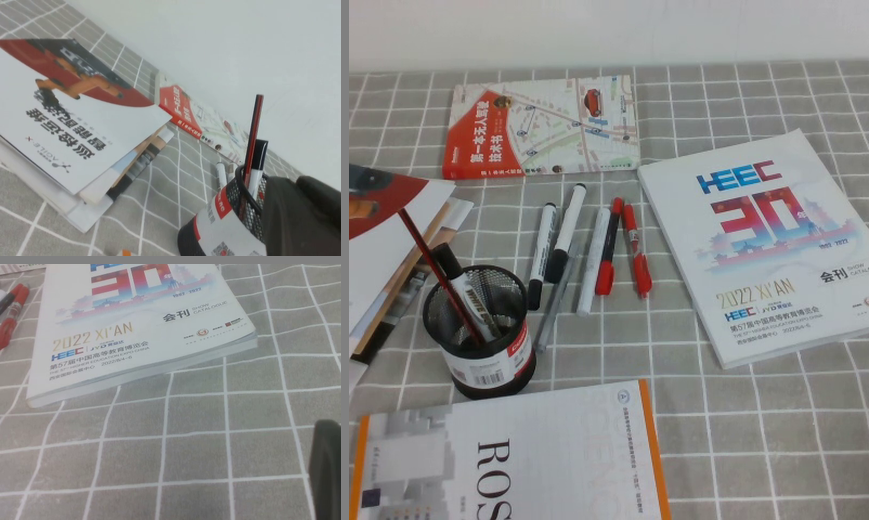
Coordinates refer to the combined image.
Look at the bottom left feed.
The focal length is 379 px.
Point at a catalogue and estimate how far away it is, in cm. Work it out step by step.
Location: (133, 306)
Edge pixels: (36, 336), (226, 284)
Span in the image = sqrt((226 - 36)**2 + (336 - 284)**2) = 197 px
Real span ~ 20.2 cm
Depth = focal length * real span / span in the image = 379 * 20.2 / 197 = 38.9 cm
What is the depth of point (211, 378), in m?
0.319
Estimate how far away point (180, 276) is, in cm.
42.4
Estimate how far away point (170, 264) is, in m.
0.448
